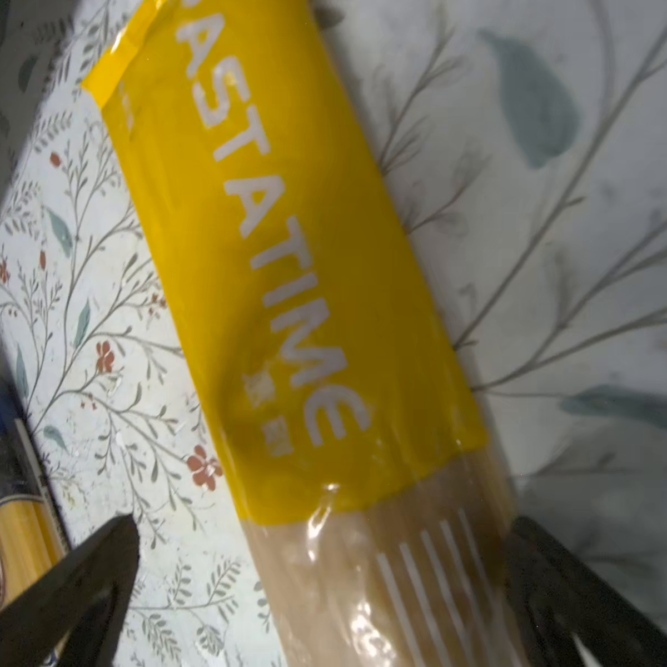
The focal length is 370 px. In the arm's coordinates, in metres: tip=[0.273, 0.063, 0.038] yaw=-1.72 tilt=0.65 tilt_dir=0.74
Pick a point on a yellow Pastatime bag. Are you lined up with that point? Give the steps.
Yellow Pastatime bag: at (304, 277)
Where the gripper would land if lowered straight down: (326, 529)
Gap right in the image ~ -0.006 m
Gap up in the image ~ 0.062 m
Image right, in the arm's axes = (cos(yaw), sin(yaw)) = (cos(-1.72), sin(-1.72)) = (-0.149, -0.989)
Image up, in the arm's axes = (-sin(yaw), cos(yaw)) = (0.989, -0.149)
Move = gap right * image right + gap up * image up = -0.006 * (-0.149, -0.989) + 0.062 * (0.989, -0.149) = (0.062, -0.003) m
New position = tip + move = (0.273, 0.063) + (0.062, -0.003) = (0.335, 0.060) m
Distance to move = sqrt(0.062**2 + (-0.003)**2) = 0.062 m
Lined up (within 0.02 m)? 0.062 >= 0.02, so no
